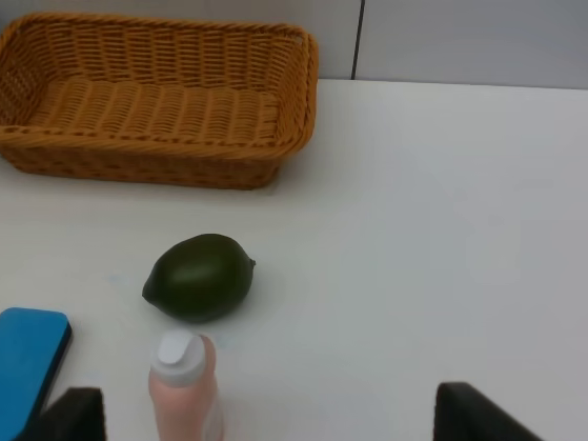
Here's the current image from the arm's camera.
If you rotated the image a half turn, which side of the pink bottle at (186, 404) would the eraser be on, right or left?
right
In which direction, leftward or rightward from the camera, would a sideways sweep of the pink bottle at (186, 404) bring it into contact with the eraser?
leftward
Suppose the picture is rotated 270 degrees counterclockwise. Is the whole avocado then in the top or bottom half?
top
